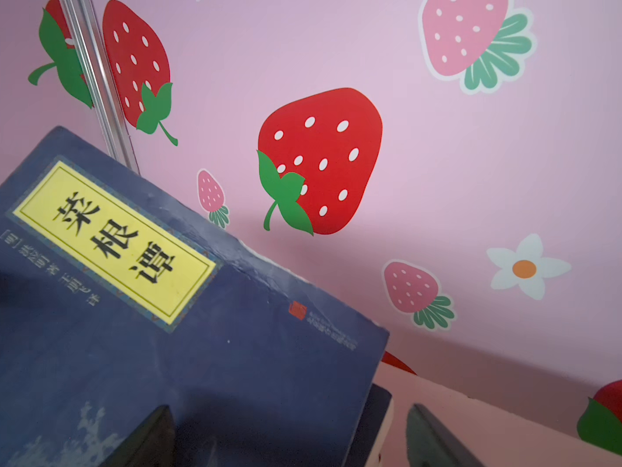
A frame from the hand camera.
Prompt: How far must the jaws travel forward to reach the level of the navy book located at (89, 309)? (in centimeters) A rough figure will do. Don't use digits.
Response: Three centimetres

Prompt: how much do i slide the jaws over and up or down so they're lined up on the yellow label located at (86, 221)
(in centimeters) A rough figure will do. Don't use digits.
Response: Eight centimetres to the left, then four centimetres up

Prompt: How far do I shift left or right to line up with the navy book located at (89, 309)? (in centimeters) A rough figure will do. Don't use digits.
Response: Seven centimetres to the left

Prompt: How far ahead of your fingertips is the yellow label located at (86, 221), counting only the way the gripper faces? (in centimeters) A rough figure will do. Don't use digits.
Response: Six centimetres

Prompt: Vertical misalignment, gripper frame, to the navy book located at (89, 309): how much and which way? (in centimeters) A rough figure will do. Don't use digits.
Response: Two centimetres up

